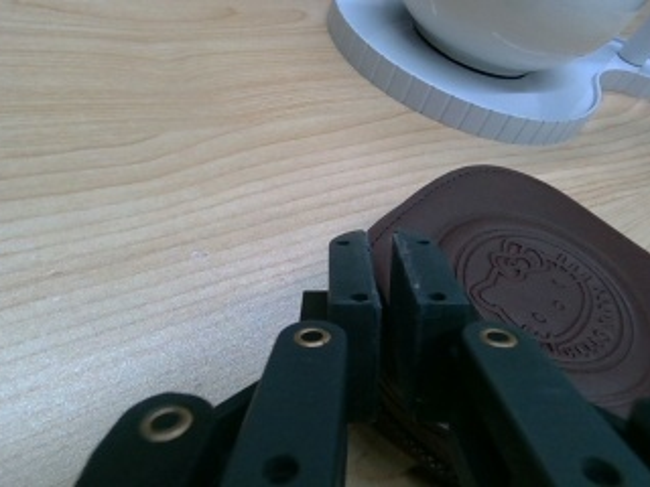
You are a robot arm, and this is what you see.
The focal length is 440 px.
Q1. which is deeper the surface at <419, 439> or the surface at <191, 254>
A1. The surface at <191, 254>

Q2. the surface at <447, 151> vs the surface at <200, 317>, which is further away
A2. The surface at <447, 151>

Q3. The surface at <289, 352> nearer to the lens than the surface at <224, 325>? Return a boolean.
A3. True

Q4. Is the surface at <384, 37> in excess of 30 cm from the lens? Return a boolean.
A4. False

Q5. So how far is the surface at <447, 151> from the surface at <200, 317>, in centimeters? Round it.
A5. 14 cm

